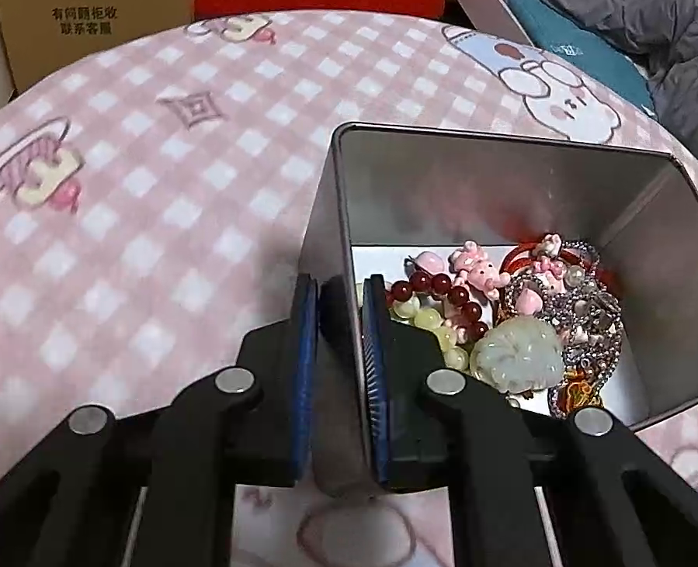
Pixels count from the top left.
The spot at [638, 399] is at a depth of 6.9 inches.
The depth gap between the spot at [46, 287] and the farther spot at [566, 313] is 1.3 inches.
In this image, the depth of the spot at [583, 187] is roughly 6.6 inches.
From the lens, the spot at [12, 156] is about 6.6 inches away.
